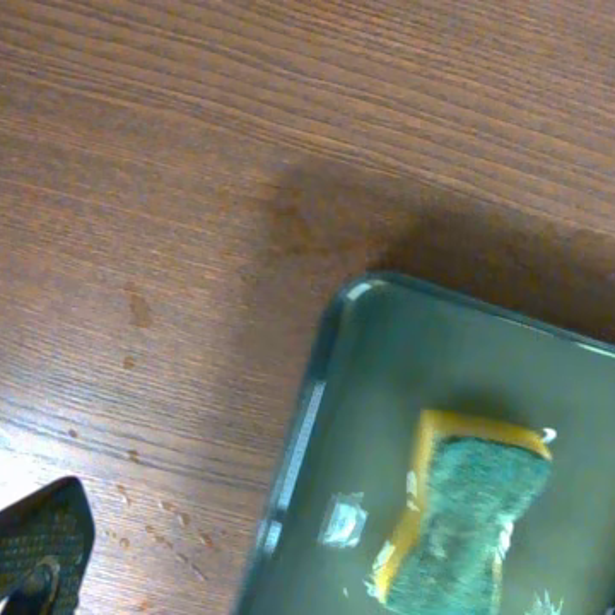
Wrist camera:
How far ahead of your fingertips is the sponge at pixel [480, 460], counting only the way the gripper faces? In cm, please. The sponge at pixel [480, 460] is 11.5 centimeters ahead.
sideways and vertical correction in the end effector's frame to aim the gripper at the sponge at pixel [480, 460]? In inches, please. Go 1.9 inches right and 3.6 inches down.
